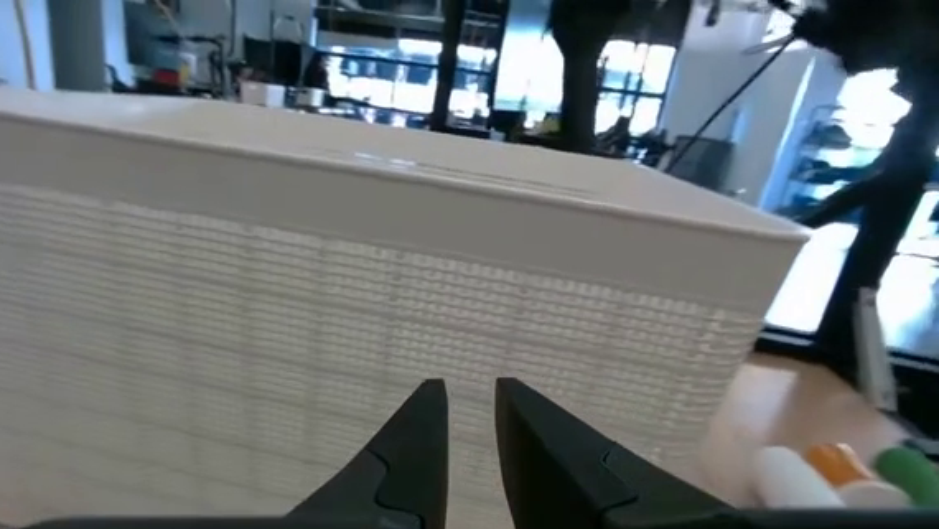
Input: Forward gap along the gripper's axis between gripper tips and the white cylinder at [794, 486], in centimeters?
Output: 19.7cm.
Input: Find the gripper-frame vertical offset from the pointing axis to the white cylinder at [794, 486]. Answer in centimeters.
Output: 18.4cm down.
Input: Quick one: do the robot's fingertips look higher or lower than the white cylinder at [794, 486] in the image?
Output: Higher.
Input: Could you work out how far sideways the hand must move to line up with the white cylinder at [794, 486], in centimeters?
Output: 24.5cm to the right.
